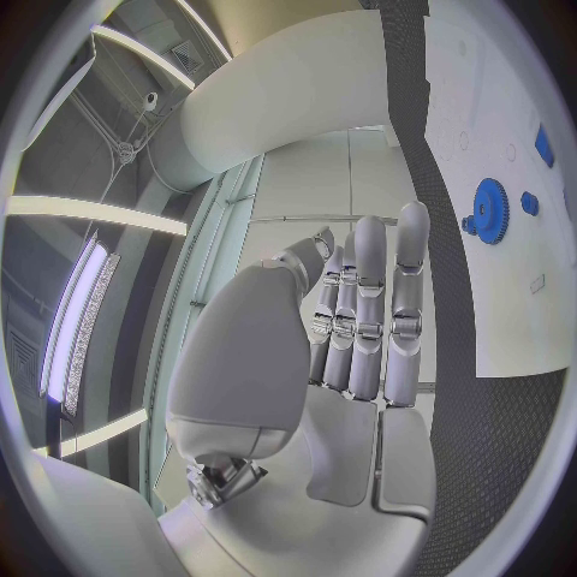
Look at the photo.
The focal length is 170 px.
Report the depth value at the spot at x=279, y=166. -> About 139cm
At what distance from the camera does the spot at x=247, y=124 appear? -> About 93cm
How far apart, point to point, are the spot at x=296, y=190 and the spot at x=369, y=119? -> About 71cm
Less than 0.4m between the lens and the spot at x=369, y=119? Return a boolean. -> False
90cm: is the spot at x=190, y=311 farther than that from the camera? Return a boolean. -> True
